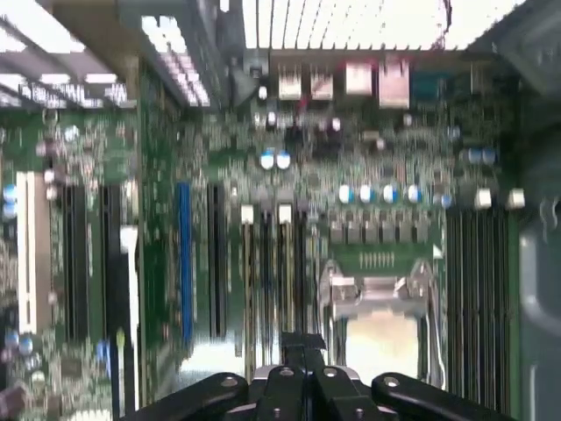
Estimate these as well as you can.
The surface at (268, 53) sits 175 mm from the camera.
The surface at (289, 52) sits 175 mm from the camera.
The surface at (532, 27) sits 147 mm from the camera.
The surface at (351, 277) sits 209 mm from the camera.
